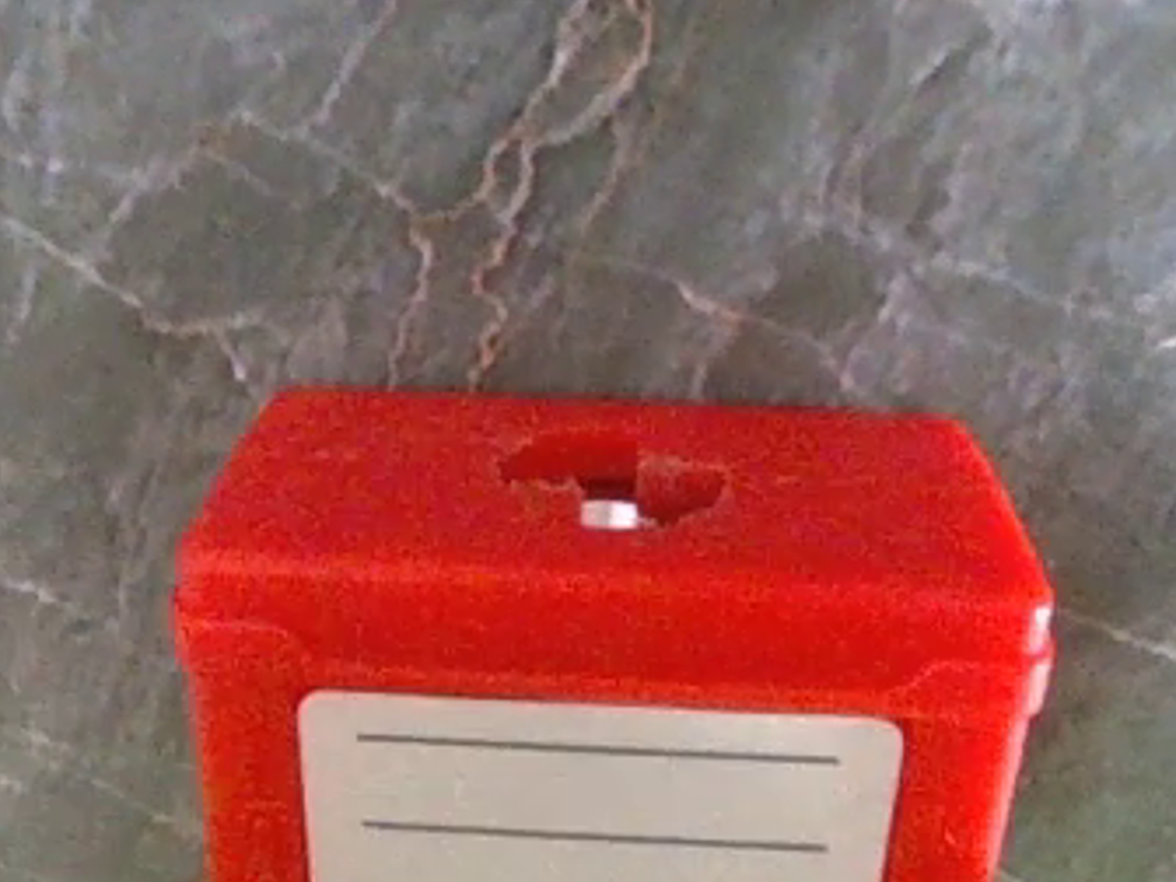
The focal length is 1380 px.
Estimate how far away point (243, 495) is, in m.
0.07
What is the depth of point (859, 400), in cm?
7.5
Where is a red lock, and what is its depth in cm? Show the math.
Position in the image: (610, 715)
Edges: (208, 821), (995, 857)
Span in pixels = √((995 - 208)² + (857 - 821)²) = 788 px
Real span ≈ 3.8 cm
Distance = focal length × real span / span in pixels = 1380 × 3.8 / 788 = 6.7 cm
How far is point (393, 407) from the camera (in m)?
0.07
